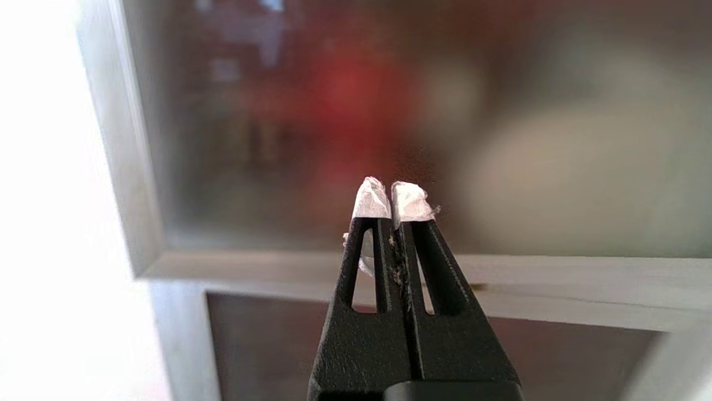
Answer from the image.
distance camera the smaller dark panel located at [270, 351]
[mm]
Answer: ~492 mm
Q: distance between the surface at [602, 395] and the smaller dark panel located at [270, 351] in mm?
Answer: ~445 mm
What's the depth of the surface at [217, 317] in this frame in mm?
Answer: ~471 mm
